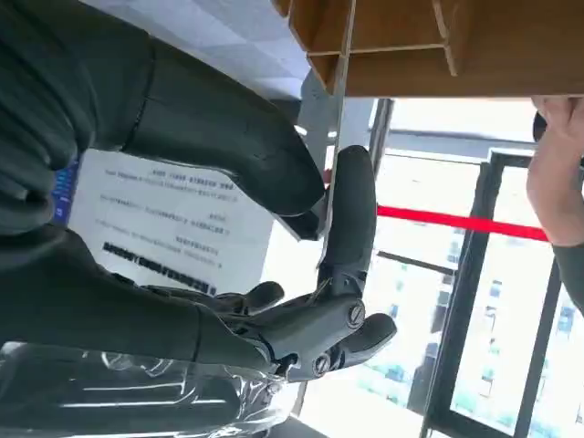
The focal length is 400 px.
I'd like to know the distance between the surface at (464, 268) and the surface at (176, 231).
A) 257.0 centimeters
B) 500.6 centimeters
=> A
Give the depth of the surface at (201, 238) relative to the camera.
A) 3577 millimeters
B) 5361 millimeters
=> A
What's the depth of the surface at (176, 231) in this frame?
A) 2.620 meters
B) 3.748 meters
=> B
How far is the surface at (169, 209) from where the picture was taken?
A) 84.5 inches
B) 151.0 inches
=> B
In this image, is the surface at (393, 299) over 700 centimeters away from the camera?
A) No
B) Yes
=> A
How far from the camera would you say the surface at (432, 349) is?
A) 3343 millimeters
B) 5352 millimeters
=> A
